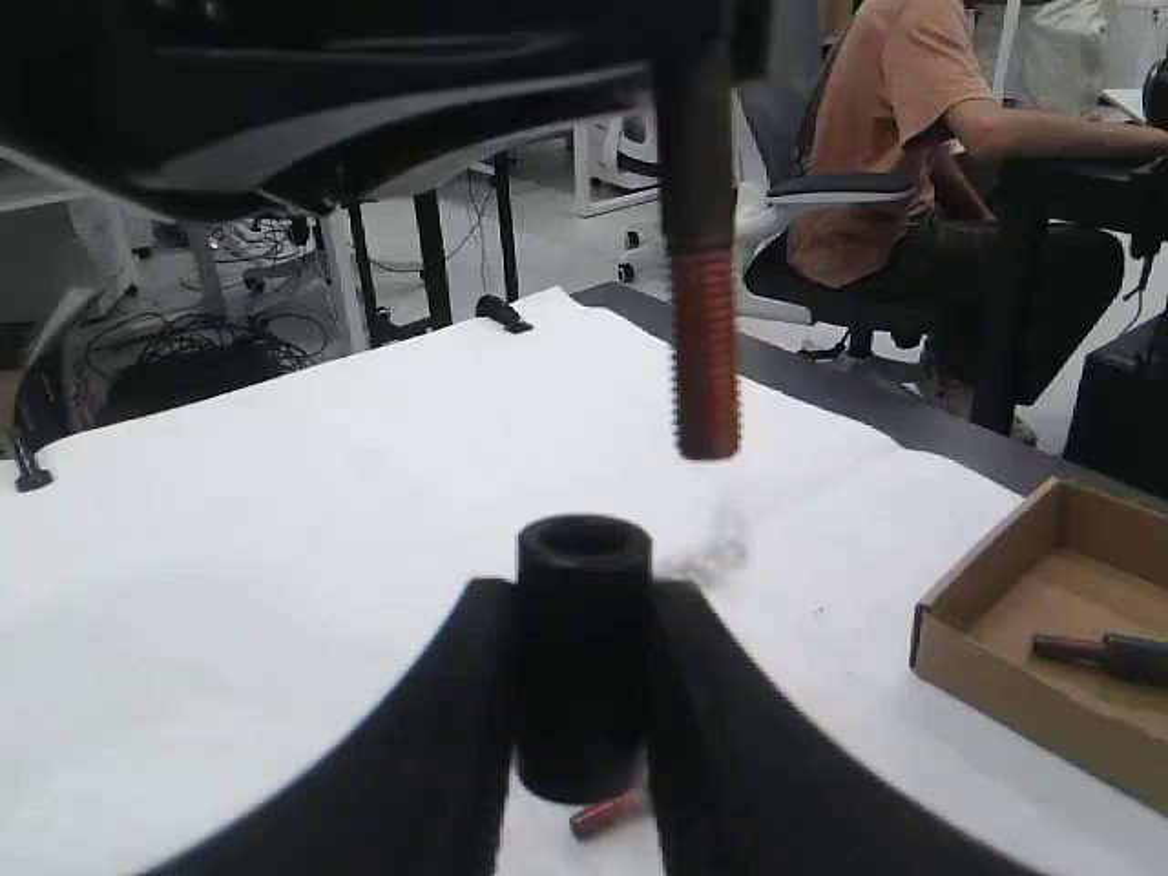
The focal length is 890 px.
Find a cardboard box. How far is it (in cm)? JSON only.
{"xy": [995, 614], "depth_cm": 46.9}
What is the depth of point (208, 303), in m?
2.859
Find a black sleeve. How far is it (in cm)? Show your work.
Pixel: (584, 657)
Edges: (583, 515), (583, 803)
Apparent size = 803 − 515 = 288 px
Physical size ≈ 3.5 cm
Depth = focal length × physical size / apparent size = 890 × 3.5 / 288 = 10.8 cm
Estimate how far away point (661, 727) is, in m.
0.103
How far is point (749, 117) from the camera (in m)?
1.700
